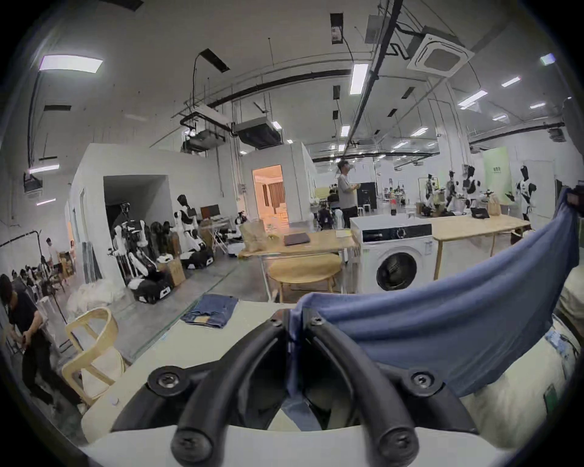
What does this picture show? It shows a large, bright indoor workspace with several robots, tables and a white front-loading washing machine, while black robot arms in the foreground hold up a blue cloth over a table.
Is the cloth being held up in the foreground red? No, the cloth is blue.
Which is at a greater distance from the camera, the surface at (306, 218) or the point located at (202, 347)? the surface at (306, 218)
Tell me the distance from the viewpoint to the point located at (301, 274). 153 centimeters
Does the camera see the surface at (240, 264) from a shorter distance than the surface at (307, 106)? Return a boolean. true
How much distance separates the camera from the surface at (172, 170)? 379 centimeters
